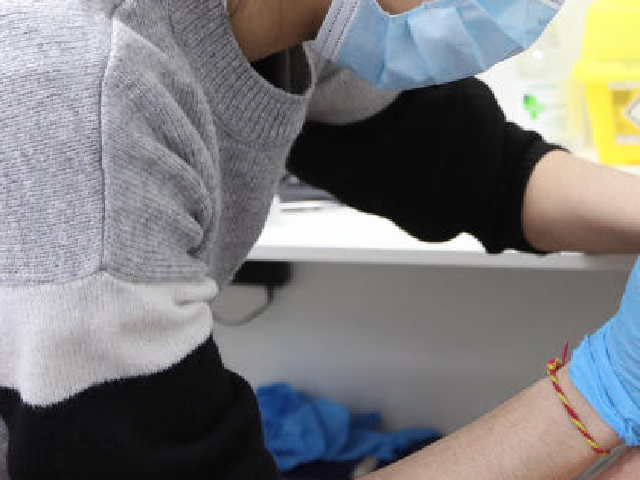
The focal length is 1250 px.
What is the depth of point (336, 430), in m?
2.373
